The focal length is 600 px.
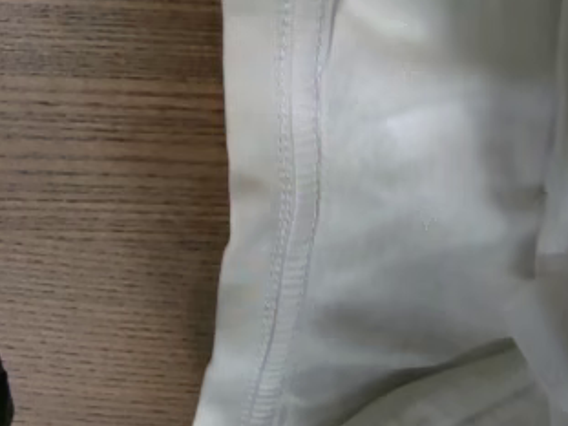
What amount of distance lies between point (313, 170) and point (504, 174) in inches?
1.68

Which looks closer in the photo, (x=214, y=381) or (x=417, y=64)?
(x=417, y=64)

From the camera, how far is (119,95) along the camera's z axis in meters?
0.127

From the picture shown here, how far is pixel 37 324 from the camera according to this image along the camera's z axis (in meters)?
0.148

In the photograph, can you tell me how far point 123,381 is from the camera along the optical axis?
155 mm

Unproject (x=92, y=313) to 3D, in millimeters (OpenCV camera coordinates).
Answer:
(-46, 24, 147)

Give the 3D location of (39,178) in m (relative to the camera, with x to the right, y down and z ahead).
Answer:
(-0.055, -0.008, 0.133)

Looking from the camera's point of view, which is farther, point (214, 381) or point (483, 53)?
point (214, 381)

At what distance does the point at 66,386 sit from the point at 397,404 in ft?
0.274

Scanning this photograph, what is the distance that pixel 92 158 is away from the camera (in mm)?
132

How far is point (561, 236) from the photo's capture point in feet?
0.436

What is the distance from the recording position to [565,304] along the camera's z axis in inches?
5.17

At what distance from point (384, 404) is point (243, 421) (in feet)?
0.117

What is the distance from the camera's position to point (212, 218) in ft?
0.457

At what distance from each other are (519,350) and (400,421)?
3.4 centimetres

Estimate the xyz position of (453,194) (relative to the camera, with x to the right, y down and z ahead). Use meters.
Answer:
(0.038, -0.004, 0.132)

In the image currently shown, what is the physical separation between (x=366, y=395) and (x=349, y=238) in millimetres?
44

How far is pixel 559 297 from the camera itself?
133mm

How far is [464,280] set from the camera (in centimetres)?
14.0

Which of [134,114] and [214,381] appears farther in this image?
[214,381]

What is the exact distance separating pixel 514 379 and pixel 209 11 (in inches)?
4.44
